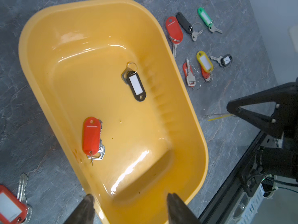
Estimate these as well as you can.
1. How much do the fingers need to go left or right to get in line with the tray at 120,121, in inches? Number only. Use signs: + is right.
-0.6
2. How far in the gripper's pointing direction does the tray at 120,121 lie beyond the fingertips, in inches? Number only.
5.0
